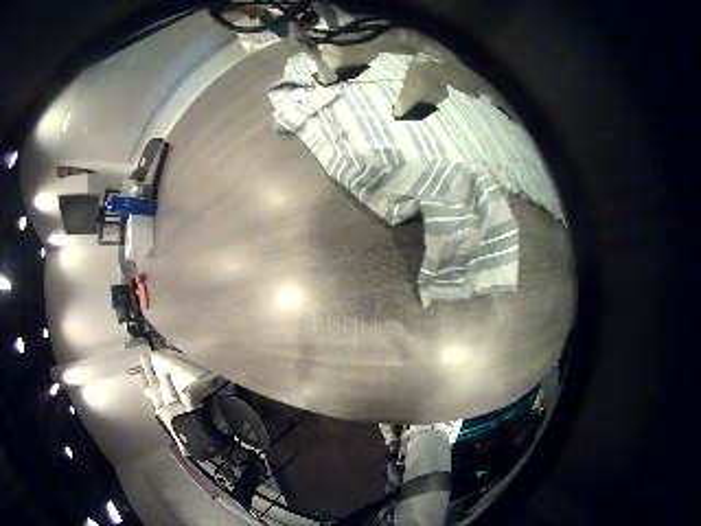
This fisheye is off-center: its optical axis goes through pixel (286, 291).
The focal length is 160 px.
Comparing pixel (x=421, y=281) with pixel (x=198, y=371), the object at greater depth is pixel (x=198, y=371).
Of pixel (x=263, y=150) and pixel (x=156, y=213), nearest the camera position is pixel (x=263, y=150).
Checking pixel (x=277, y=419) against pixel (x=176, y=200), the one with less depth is pixel (x=176, y=200).
